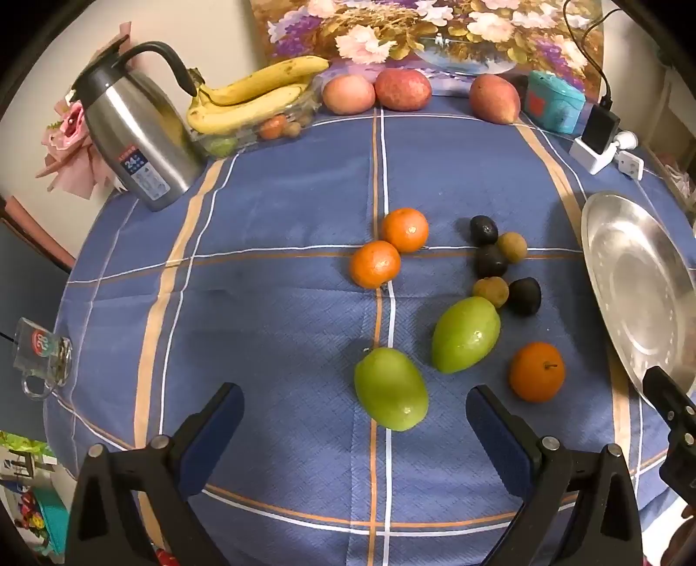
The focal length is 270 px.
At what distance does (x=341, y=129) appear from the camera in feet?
0.958

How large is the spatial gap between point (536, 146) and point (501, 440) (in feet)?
1.160

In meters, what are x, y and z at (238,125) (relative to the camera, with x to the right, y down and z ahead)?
(-0.147, -0.234, 0.264)

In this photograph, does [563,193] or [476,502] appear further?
[563,193]

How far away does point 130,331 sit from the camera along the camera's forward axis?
0.226 m

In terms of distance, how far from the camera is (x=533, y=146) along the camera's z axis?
0.239 meters

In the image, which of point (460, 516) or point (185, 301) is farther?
point (185, 301)

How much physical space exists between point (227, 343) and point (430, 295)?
16.5 centimetres

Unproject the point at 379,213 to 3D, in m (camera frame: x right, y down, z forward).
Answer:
(0.025, -0.082, 0.227)

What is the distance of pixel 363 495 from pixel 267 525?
78mm

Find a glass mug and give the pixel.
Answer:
(41, 356)

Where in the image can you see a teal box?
(553, 102)

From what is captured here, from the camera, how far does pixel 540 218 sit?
0.199 meters

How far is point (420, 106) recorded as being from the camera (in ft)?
0.935

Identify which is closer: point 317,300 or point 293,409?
point 293,409

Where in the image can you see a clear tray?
[246, 138]

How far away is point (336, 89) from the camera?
0.272m

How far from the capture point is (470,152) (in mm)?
243

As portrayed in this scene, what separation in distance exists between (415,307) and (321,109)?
334 mm

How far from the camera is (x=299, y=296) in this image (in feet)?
0.677

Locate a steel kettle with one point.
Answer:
[135,130]
